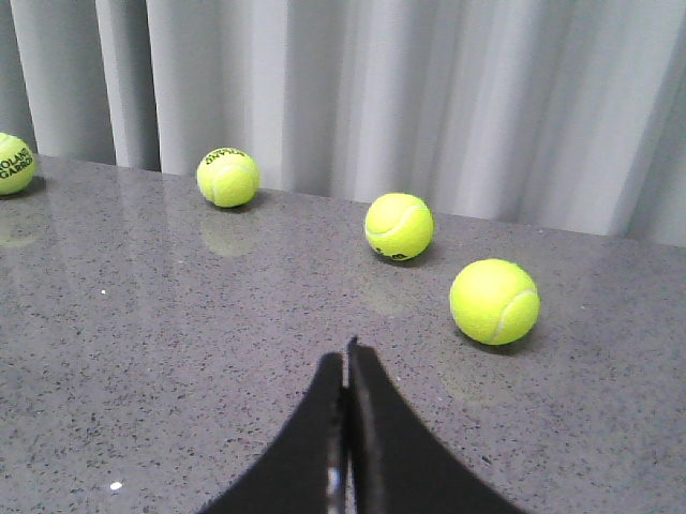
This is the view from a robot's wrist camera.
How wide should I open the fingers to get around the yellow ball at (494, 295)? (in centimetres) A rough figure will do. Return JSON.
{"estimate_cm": 7}

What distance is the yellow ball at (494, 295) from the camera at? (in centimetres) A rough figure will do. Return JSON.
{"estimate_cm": 39}

